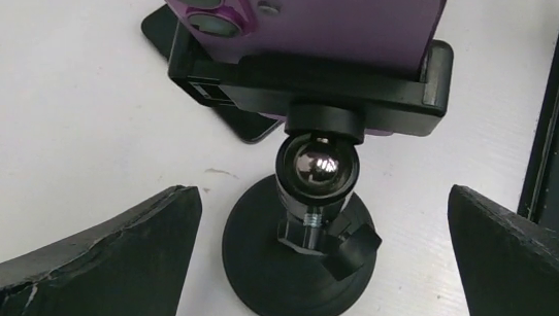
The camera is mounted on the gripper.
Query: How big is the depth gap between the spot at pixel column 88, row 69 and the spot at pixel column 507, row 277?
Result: 28.9 cm
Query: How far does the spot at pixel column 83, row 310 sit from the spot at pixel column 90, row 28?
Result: 36.3 cm
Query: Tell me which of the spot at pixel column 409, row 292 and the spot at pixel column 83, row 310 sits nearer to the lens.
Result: the spot at pixel column 83, row 310
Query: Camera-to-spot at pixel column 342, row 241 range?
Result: 18.9 cm
